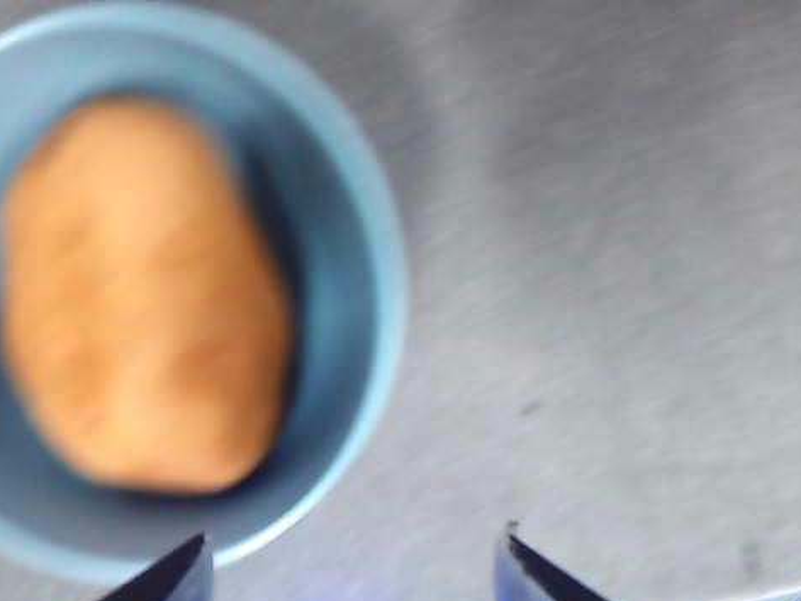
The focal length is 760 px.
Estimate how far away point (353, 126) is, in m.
0.209
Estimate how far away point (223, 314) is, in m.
0.171
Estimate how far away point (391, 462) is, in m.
0.229
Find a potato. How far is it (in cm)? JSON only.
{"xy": [143, 294], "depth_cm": 16.7}
